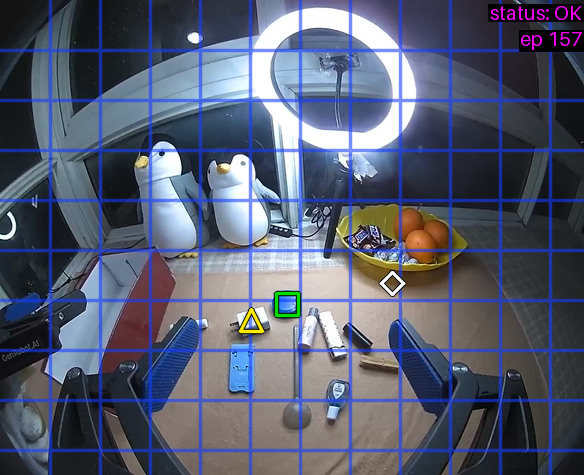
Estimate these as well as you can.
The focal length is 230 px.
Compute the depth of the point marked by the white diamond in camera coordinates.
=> 0.409m
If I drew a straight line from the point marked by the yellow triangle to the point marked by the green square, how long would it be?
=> 0.068m
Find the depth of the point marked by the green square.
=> 0.379m
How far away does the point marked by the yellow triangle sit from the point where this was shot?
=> 0.345m
